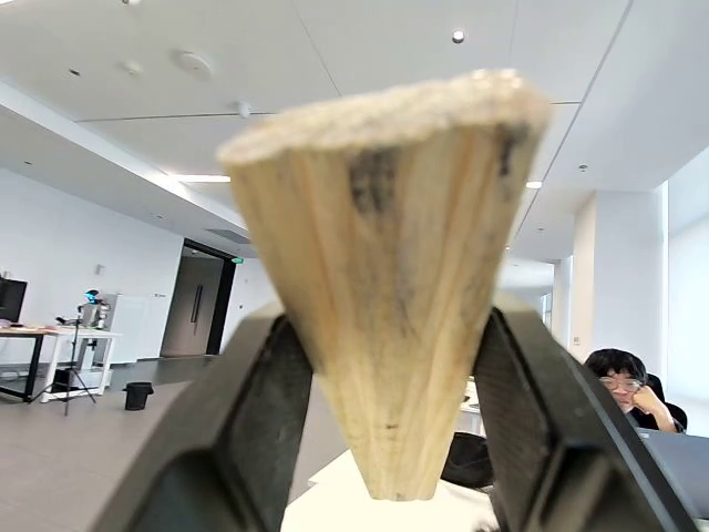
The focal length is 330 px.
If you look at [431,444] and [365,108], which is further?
[431,444]

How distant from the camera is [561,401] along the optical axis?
55 mm

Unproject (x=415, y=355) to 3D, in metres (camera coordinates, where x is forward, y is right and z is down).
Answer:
(0.075, 0.010, 0.016)

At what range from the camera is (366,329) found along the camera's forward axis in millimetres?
70

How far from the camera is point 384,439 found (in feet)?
0.325

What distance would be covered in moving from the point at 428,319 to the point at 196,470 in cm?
4.7

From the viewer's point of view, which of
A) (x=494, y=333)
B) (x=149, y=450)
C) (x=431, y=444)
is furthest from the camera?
(x=431, y=444)

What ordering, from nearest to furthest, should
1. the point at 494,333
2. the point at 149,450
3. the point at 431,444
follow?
the point at 149,450 < the point at 494,333 < the point at 431,444

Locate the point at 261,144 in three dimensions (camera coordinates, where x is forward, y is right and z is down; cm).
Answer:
(5.4, -1.8, -2.3)

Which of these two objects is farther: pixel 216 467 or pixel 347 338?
pixel 347 338

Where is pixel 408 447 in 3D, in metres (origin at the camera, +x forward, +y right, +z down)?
(0.102, 0.011, 0.050)

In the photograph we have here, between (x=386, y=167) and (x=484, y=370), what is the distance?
0.054 metres

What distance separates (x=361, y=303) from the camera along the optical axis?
66 mm

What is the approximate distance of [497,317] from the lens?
72mm

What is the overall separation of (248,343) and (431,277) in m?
0.038

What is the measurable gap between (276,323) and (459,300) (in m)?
0.038

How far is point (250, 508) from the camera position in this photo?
0.196ft

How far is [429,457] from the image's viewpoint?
11.0cm

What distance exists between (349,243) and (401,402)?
4.8 cm

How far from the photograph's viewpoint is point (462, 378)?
8.5cm

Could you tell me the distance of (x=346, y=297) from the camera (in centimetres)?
6.5

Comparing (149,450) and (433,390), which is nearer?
(149,450)
